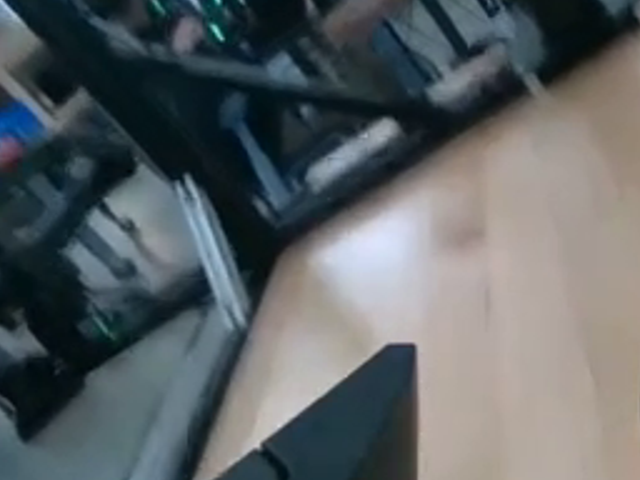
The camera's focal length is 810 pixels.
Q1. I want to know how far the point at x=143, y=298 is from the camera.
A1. 93.3 centimetres

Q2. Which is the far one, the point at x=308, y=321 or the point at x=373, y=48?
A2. The point at x=373, y=48

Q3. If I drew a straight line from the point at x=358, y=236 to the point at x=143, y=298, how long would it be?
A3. 32.8 centimetres

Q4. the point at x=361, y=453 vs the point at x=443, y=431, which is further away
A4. The point at x=443, y=431

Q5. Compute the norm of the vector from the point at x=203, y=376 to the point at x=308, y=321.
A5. 10.3 centimetres

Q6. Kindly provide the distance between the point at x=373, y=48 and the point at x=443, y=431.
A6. 174.3 centimetres

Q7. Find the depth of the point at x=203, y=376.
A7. 67.3 centimetres

